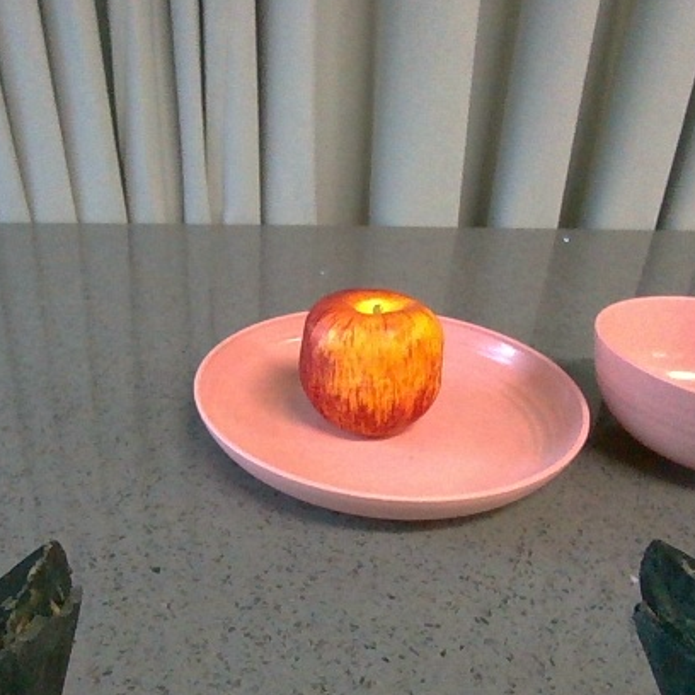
- forward reach from the jaw tips to the plate at [505, 425]: 21.9 cm
- the apple at [372, 343] lateral offset from jaws: right 3.2 cm
- approach-axis distance from the jaw tips to the apple at [372, 343]: 20.2 cm
- the plate at [505, 425] horizontal side vs hand: right
